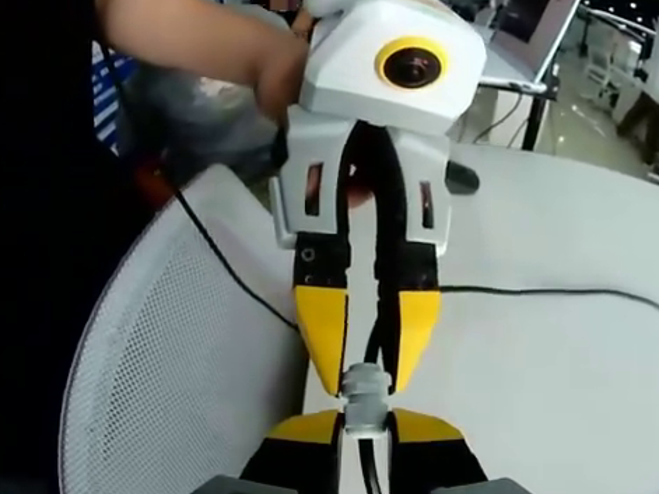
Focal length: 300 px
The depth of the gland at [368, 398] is 109 millimetres.
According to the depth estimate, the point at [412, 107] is 115 millimetres from the camera.
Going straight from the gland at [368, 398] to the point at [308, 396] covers 164 millimetres.
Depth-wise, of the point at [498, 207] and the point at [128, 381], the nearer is the point at [128, 381].
